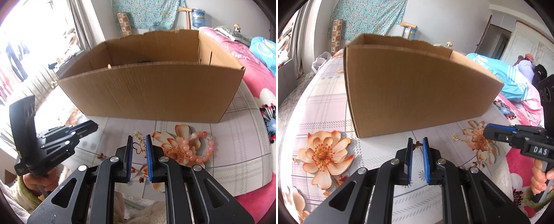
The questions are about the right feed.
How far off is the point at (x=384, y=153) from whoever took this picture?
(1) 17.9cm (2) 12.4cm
(2)

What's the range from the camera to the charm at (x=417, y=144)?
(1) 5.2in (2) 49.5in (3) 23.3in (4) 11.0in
(1)

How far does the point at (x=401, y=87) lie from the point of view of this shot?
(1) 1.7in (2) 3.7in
(2)

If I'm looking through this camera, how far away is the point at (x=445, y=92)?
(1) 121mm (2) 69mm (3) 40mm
(1)

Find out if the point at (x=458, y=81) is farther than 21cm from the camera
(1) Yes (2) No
(2)

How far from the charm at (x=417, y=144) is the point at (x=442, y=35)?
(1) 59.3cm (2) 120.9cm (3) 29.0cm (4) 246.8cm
(4)

